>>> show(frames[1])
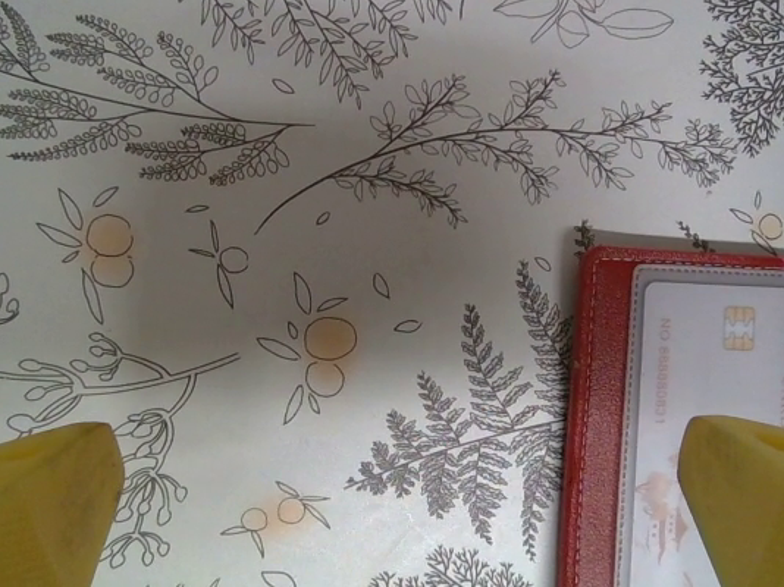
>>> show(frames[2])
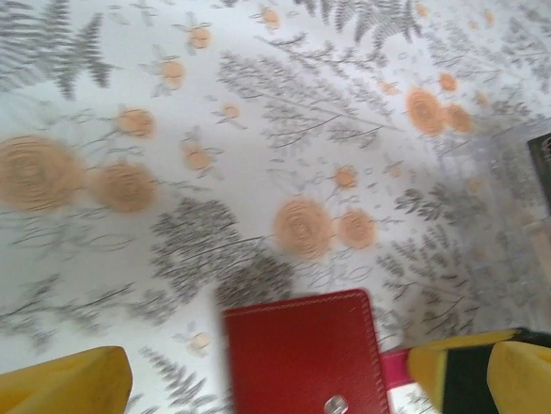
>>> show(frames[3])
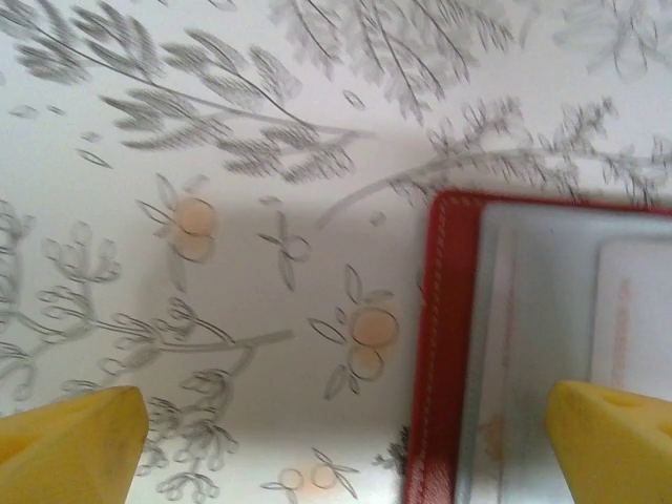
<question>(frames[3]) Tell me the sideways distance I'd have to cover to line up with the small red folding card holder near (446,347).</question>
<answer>right: 28 millimetres</answer>
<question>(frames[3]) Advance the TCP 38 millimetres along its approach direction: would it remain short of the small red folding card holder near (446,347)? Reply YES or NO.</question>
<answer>NO</answer>
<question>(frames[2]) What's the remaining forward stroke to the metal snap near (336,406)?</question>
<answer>50 millimetres</answer>
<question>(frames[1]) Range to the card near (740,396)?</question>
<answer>148 millimetres</answer>
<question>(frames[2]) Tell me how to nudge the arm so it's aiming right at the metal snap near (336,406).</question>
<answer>right: 13 millimetres; down: 82 millimetres</answer>
